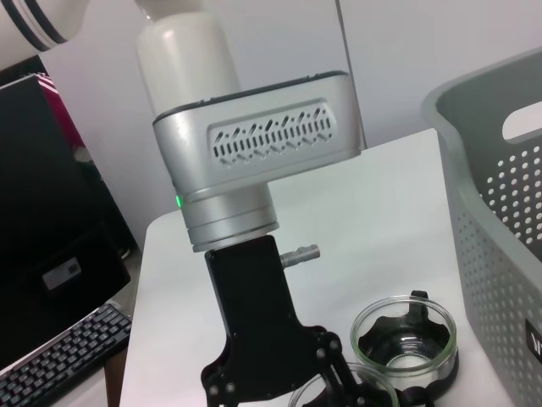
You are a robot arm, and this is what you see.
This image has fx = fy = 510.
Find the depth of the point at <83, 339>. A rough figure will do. 852 millimeters.
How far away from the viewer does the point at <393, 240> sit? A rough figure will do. 548 millimeters.
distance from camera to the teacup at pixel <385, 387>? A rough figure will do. 349 millimeters.
